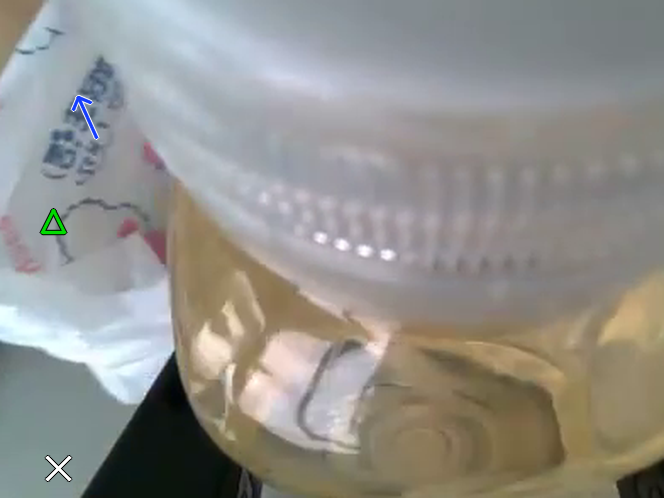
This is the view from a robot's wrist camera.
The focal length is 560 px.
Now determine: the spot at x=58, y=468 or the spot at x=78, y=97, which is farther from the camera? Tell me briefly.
The spot at x=58, y=468 is further away.

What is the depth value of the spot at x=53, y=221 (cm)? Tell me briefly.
Approximately 45.5 cm.

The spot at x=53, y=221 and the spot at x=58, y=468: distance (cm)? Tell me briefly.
Close to 102.7 cm.

